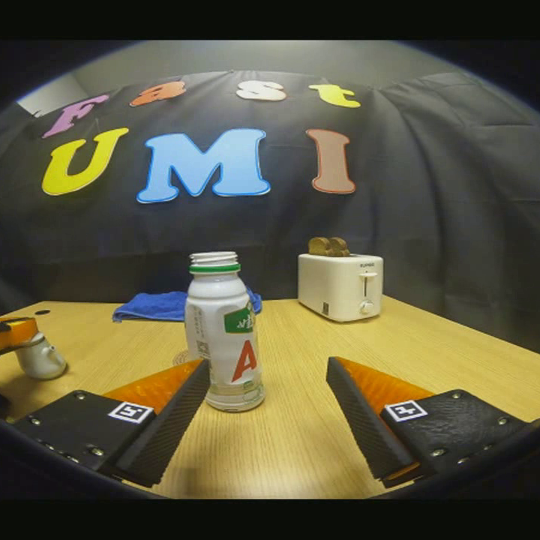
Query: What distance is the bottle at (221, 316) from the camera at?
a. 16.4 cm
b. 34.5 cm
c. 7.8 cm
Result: a
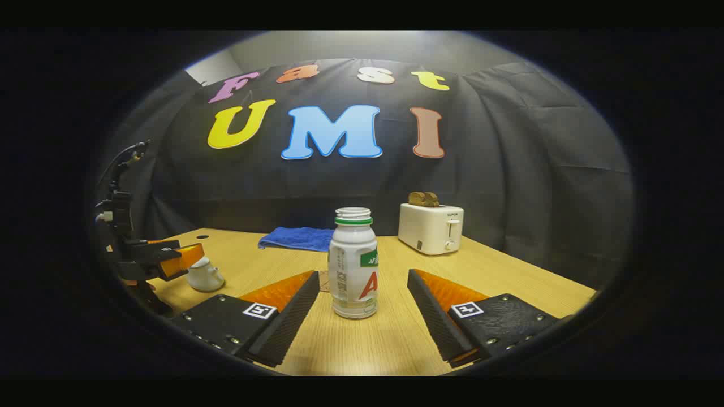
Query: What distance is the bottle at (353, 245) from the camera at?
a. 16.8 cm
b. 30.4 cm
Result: a
